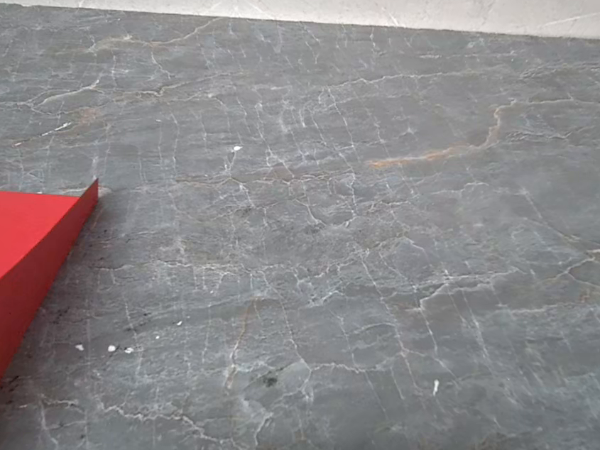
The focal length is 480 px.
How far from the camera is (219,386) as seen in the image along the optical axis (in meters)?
0.196

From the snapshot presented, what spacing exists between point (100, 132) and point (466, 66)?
25.6cm

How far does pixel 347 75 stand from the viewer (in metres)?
0.347

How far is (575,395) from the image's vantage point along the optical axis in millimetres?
182

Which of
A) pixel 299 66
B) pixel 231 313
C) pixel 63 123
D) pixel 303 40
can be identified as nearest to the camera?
pixel 231 313

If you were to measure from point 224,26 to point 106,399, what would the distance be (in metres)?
0.297

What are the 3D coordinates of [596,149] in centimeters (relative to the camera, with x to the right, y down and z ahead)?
(18.7, -4.4, 28.4)

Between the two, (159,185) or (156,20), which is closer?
(159,185)

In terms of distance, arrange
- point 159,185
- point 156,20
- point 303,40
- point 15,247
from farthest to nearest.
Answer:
point 156,20, point 303,40, point 159,185, point 15,247

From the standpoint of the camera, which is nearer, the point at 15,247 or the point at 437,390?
the point at 437,390

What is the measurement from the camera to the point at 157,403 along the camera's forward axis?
192mm

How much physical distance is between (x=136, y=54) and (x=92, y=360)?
24.2cm

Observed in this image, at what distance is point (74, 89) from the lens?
34.6 centimetres

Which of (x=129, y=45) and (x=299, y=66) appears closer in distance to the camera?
(x=299, y=66)

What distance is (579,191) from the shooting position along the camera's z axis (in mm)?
261

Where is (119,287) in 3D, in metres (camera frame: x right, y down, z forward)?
(-0.083, 0.028, 0.231)

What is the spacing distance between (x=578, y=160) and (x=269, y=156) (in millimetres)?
189

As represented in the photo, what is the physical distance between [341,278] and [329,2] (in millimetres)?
282

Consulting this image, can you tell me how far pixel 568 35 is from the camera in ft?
1.345

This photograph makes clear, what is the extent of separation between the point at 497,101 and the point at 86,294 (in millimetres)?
274

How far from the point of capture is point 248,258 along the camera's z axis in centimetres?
23.9

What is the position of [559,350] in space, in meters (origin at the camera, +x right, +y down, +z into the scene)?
(0.114, 0.052, 0.196)

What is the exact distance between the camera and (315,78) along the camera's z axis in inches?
13.65
